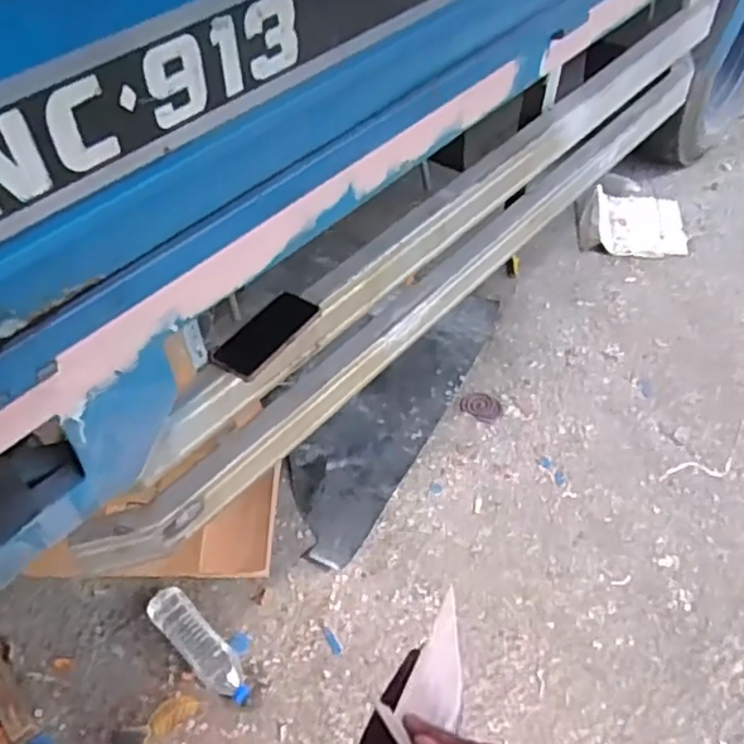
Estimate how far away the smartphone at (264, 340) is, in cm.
102.4
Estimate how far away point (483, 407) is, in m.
1.889
